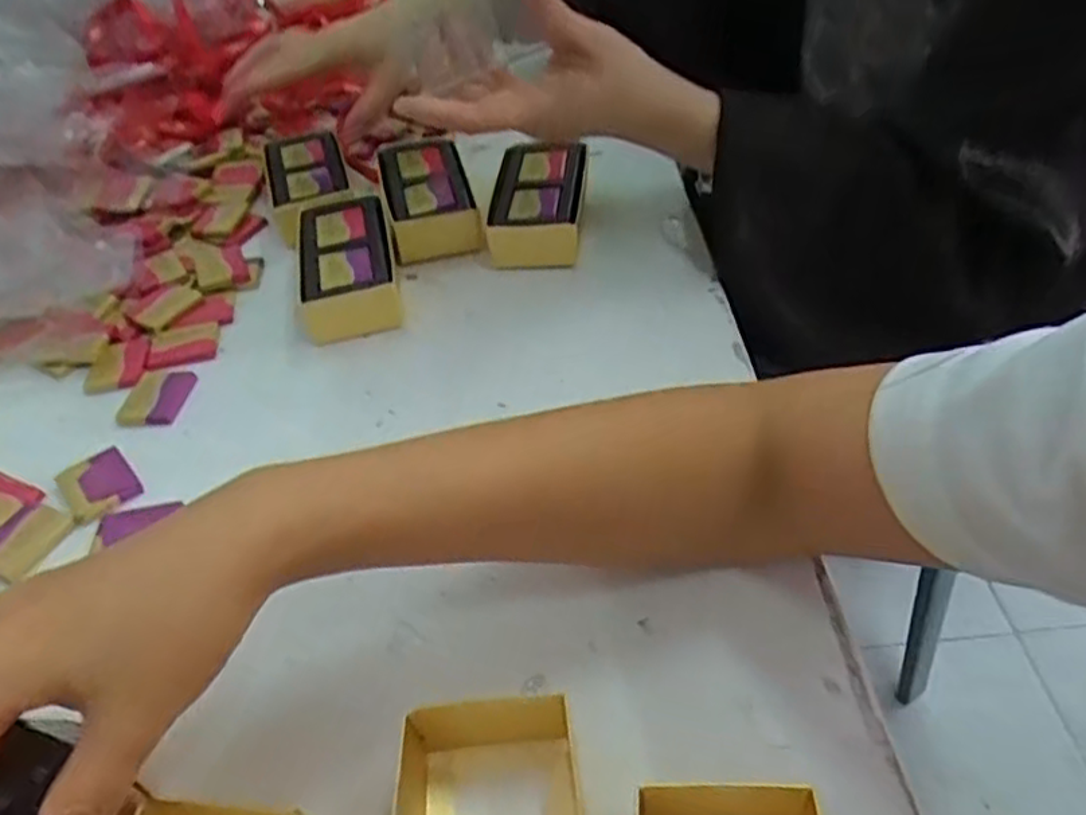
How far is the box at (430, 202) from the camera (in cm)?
55.7
